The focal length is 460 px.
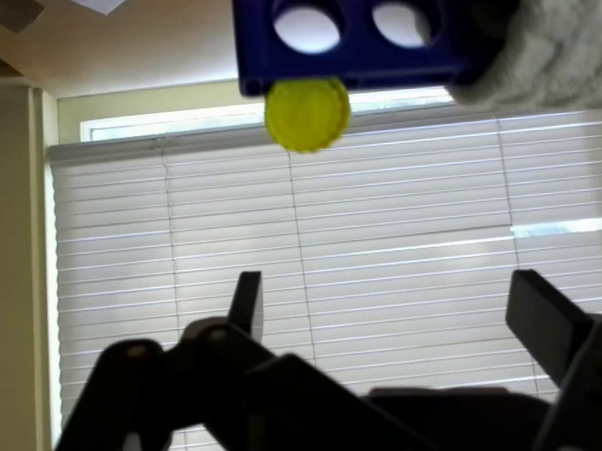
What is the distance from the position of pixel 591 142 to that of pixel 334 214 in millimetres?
432

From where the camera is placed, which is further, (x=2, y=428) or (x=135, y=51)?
(x=2, y=428)

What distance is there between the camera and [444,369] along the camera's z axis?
2.262 ft

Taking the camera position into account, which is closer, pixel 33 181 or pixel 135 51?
pixel 135 51

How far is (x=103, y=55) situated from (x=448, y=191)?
534mm

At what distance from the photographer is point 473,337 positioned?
2.284 feet

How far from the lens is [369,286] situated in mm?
708

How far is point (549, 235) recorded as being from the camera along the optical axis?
28.37 inches

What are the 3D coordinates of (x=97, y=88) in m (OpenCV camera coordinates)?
(-0.301, -0.203, 0.682)

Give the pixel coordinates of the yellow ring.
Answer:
[308,114]

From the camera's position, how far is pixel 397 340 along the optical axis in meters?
0.696

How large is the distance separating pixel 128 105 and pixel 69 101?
99 millimetres

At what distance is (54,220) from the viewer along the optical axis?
719mm

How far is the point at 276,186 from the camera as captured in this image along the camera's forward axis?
0.730 meters

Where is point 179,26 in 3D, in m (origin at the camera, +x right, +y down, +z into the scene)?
(-0.143, -0.235, 0.545)

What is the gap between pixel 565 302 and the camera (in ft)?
0.427

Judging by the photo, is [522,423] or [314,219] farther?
[314,219]

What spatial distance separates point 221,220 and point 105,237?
0.181 metres
